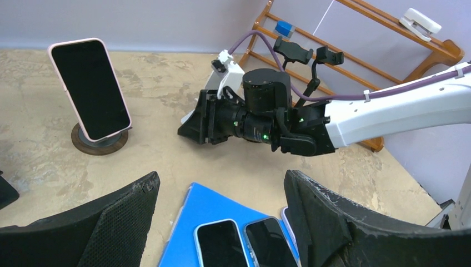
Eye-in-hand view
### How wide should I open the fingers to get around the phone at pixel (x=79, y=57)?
About 2.9 in

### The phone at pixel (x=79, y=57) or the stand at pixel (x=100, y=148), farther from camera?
The stand

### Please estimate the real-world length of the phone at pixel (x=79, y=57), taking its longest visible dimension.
About 5.9 in

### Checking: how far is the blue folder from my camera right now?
About 16.3 in

